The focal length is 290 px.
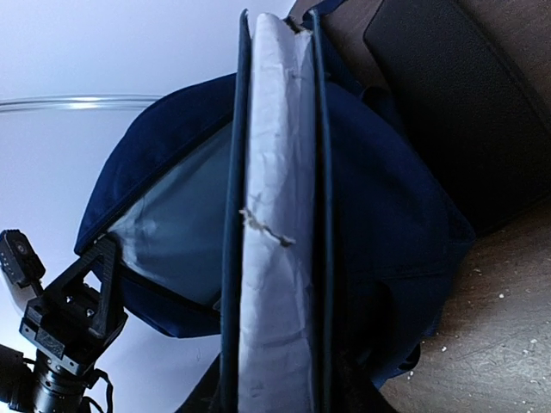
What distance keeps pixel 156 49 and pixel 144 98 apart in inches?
7.77

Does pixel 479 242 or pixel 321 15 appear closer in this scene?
pixel 479 242

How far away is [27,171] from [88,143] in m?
0.190

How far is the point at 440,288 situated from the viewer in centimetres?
13.8

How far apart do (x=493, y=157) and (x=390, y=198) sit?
0.070 meters

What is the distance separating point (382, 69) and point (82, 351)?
0.346m

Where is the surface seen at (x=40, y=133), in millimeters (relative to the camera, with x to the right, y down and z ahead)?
(-648, -193, 591)

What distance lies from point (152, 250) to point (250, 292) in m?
0.182

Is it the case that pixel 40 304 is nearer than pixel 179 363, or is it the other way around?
pixel 40 304

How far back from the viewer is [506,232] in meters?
0.157

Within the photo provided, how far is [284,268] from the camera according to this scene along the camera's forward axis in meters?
0.070

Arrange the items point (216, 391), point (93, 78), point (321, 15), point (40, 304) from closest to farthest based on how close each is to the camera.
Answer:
point (216, 391) → point (40, 304) → point (321, 15) → point (93, 78)

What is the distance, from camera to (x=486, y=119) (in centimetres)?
13.9

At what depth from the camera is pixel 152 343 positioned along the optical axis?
1.950ft

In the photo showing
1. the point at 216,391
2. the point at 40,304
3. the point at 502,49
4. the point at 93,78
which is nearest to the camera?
the point at 216,391

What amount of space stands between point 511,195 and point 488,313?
0.310 feet

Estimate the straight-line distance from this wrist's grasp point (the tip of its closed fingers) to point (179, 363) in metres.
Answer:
0.657

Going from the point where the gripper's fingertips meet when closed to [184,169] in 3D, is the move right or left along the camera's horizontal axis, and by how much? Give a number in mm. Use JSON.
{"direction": "left", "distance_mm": 74}

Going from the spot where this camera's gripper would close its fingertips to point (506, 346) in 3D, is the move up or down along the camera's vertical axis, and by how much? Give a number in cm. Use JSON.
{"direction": "down", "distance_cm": 4.5}

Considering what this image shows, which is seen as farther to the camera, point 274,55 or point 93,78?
point 93,78

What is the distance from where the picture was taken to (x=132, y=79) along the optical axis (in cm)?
63.1

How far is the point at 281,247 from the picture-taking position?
2.76 inches

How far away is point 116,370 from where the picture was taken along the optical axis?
53.9 cm

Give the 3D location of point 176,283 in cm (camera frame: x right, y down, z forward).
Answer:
(-8.8, 6.7, 23.2)

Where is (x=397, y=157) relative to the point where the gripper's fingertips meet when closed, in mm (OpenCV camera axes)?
(68, -82, 69)

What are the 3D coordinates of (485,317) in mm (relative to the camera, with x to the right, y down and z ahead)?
(151, 83, 167)

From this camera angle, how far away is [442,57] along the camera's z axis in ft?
0.538
